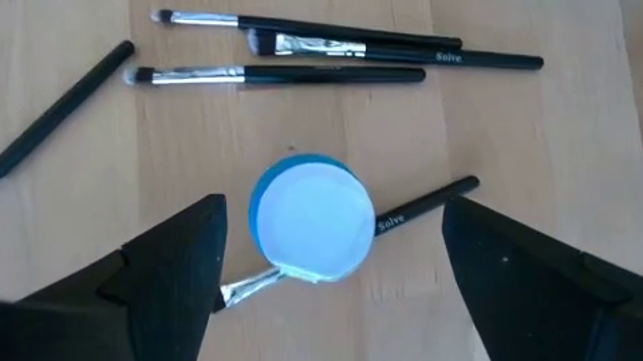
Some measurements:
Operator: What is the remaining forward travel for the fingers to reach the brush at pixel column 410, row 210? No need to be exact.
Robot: Something like 7 centimetres.
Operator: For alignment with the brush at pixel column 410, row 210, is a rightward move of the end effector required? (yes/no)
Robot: Yes.
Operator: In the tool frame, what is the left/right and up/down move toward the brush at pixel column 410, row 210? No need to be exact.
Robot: Shift 4 centimetres to the right and 4 centimetres down.
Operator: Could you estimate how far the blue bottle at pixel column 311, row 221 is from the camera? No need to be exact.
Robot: It's 10 centimetres away.
